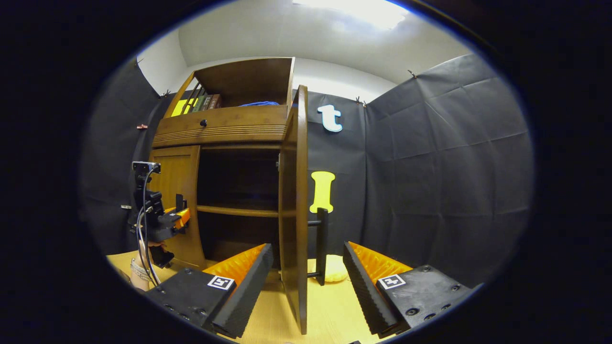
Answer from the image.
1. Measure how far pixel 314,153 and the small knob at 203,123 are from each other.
83.4 centimetres
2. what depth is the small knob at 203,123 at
43.1 centimetres
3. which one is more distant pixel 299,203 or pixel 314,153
Pixel 314,153
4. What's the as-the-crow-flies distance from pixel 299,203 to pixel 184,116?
65.7 centimetres
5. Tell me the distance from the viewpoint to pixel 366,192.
114.2 centimetres
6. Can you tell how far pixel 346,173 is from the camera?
116.7 centimetres
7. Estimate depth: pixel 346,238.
109.1 centimetres
